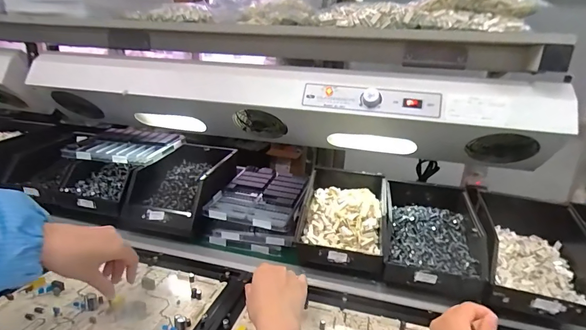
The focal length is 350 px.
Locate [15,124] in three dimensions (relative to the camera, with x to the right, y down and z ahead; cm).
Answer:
(-77.7, -11.4, 97.7)

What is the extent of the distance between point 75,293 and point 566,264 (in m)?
0.79

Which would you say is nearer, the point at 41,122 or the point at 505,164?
the point at 505,164

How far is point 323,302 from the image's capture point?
21.87 inches

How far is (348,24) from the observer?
658mm

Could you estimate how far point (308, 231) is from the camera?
0.63m

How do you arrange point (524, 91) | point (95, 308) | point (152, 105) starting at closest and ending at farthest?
point (95, 308), point (524, 91), point (152, 105)

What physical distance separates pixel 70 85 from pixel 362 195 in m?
0.66

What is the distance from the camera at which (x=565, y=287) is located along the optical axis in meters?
0.56

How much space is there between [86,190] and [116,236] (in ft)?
1.21

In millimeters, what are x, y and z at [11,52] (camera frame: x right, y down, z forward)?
(-651, -261, 811)

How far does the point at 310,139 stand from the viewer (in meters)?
0.75

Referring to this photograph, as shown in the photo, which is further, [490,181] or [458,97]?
[490,181]

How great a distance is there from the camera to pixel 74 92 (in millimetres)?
758

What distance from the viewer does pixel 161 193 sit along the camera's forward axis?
77.3 cm

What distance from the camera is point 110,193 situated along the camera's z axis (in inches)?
29.28

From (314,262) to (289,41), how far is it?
0.42 meters

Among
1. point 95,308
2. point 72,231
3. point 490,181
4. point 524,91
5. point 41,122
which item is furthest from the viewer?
point 41,122

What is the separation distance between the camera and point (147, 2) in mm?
869

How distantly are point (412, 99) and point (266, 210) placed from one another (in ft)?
1.11

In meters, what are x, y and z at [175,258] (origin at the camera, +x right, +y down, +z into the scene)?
(-0.214, 0.170, 0.637)

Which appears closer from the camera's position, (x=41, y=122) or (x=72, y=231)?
(x=72, y=231)

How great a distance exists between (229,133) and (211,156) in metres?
0.08
